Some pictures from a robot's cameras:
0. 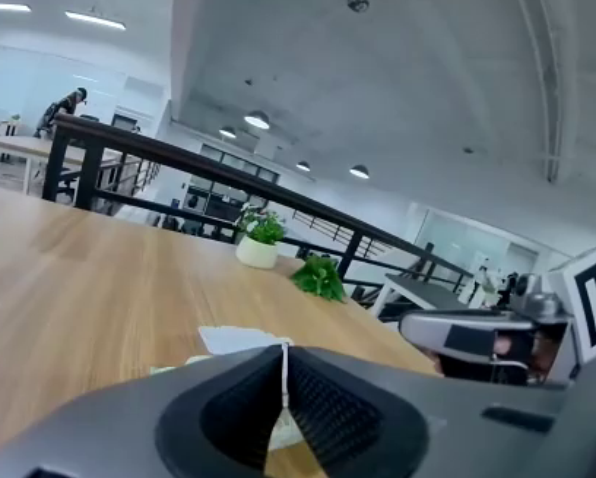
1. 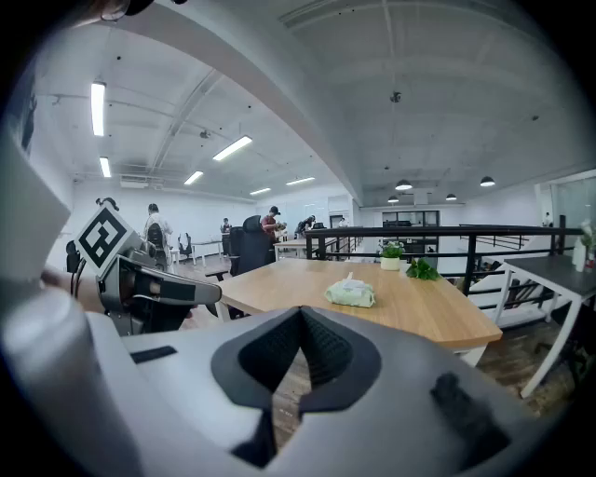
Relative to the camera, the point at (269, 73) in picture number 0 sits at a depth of 3.5 m.
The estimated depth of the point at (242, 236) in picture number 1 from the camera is 1.6 m.
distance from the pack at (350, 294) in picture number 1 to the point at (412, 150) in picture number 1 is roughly 4.8 m
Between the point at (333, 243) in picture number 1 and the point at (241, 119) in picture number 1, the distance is 3.5 m.
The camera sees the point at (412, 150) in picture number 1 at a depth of 3.0 m.
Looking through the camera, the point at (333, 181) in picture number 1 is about 5.6 m away.
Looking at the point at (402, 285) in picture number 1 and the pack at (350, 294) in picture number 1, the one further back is the point at (402, 285) in picture number 1.
